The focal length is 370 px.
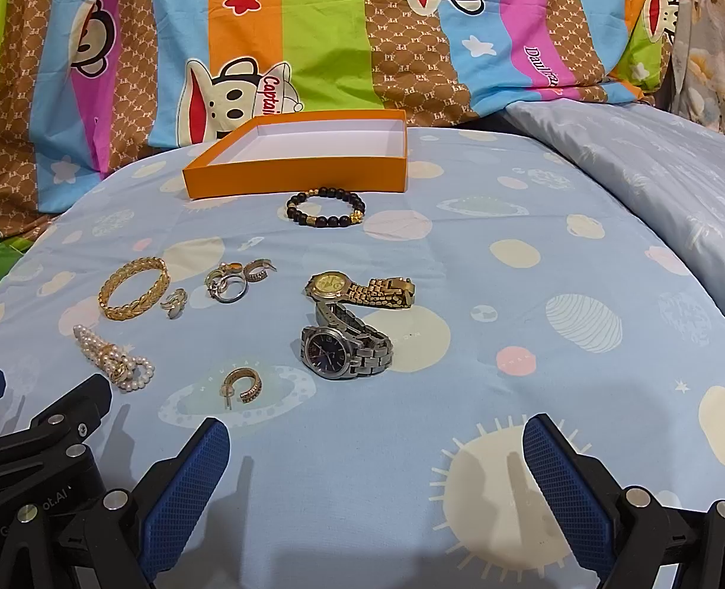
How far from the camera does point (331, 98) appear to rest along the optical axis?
0.555m

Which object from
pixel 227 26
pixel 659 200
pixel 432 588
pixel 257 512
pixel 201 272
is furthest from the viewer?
pixel 227 26

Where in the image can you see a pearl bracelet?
(114, 357)

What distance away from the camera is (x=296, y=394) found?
15.5cm

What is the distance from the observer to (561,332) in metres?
0.174

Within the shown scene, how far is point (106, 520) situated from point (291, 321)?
0.469 ft

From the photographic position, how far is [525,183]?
322 mm

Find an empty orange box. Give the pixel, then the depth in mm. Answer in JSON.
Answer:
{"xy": [291, 176], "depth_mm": 302}

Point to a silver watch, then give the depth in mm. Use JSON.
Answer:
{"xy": [345, 349], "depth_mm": 155}

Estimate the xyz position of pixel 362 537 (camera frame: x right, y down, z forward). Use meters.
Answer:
(-0.001, 0.085, 0.108)

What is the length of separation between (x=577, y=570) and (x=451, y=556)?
5.0 centimetres

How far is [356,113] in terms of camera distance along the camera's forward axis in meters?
0.448

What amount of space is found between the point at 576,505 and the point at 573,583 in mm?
60

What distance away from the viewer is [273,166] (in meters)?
0.297

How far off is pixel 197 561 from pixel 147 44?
78.2 centimetres

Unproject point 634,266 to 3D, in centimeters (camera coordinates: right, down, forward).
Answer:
(20.1, -2.5, 21.8)

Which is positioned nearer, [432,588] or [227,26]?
[432,588]

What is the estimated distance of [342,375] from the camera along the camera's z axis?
0.522 ft

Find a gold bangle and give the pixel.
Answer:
(133, 288)

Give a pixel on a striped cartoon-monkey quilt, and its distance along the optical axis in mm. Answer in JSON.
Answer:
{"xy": [345, 10], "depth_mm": 509}

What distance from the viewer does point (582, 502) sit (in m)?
0.065

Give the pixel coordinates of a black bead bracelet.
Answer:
(326,208)
